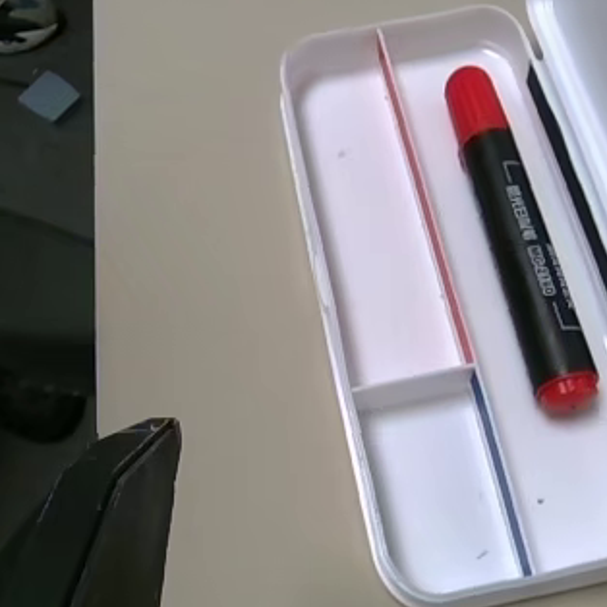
Q1. Would a ruler show the red marker at (x=519, y=236) as wider than 4 cm? Reply YES or NO.
A1. NO

Q2. Quick one: depth of the red marker at (x=519, y=236)?
A2. 22.9 cm

